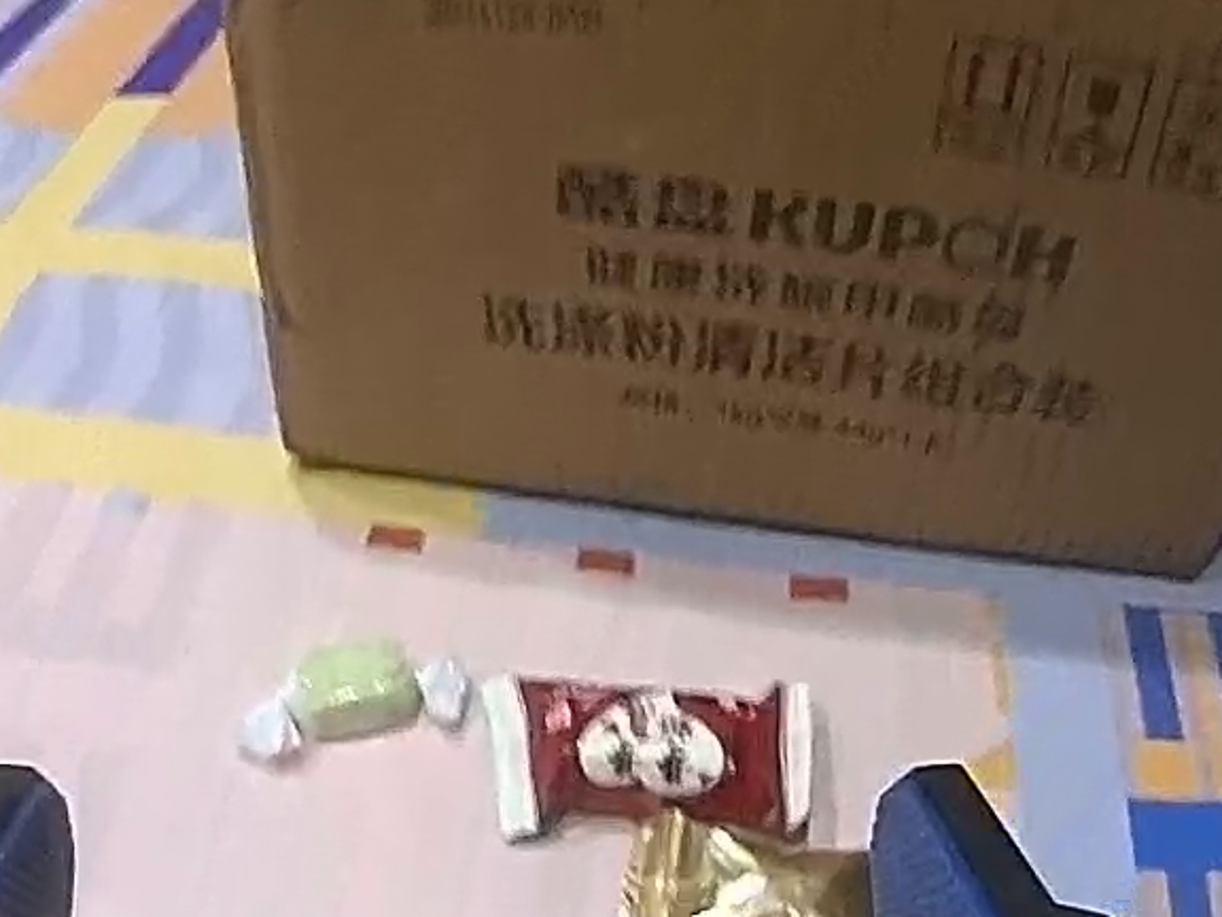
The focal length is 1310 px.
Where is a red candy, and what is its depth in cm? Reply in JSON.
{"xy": [573, 746], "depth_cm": 24.3}
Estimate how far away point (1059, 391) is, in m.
0.255
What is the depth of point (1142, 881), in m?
0.230
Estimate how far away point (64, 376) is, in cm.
35.6
